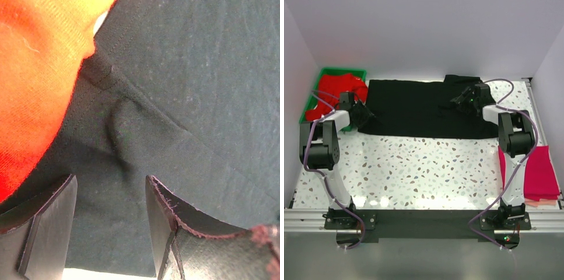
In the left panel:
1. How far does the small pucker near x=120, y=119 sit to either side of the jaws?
0.7 centimetres right
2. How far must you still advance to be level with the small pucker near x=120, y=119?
3.6 centimetres
